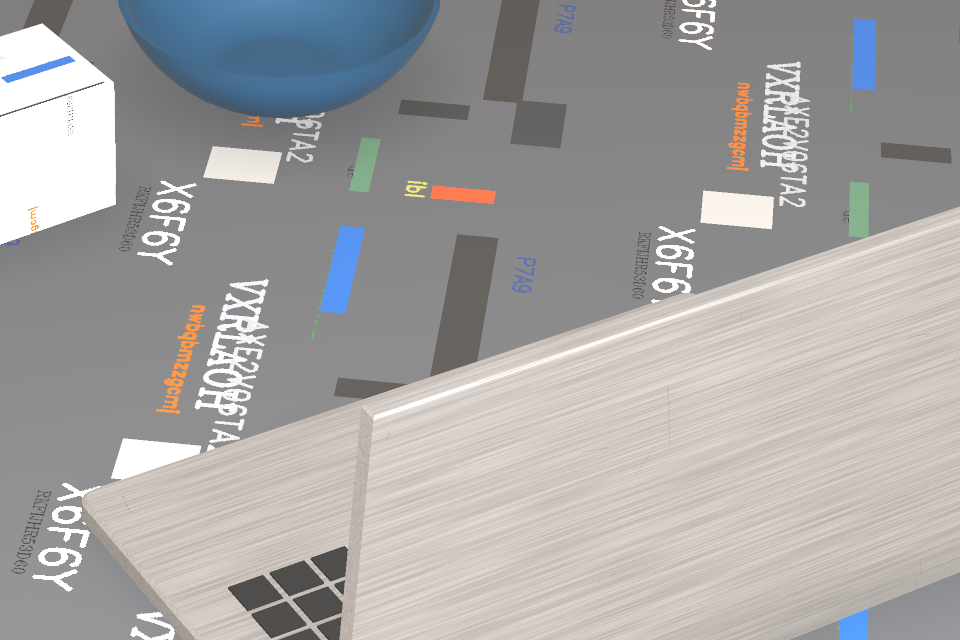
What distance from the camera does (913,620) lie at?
142.1cm

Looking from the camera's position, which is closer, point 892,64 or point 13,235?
point 13,235

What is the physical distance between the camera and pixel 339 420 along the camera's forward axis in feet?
4.906

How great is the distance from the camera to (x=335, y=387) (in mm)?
1535

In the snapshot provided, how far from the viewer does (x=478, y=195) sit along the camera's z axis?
5.468 ft

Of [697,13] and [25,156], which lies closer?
[25,156]

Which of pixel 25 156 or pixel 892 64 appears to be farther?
pixel 892 64

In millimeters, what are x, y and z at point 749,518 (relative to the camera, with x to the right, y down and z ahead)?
(103, 76, 1338)

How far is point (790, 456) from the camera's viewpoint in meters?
1.328

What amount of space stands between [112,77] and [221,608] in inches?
16.91

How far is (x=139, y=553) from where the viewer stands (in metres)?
1.416

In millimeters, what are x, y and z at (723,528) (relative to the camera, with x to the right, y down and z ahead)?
(93, 79, 1333)

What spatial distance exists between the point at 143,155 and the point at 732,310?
0.503 metres

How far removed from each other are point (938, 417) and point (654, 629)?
5.49 inches

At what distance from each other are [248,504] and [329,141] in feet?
0.996

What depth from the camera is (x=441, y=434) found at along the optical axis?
1.206 metres

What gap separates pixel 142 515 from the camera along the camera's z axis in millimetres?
1436
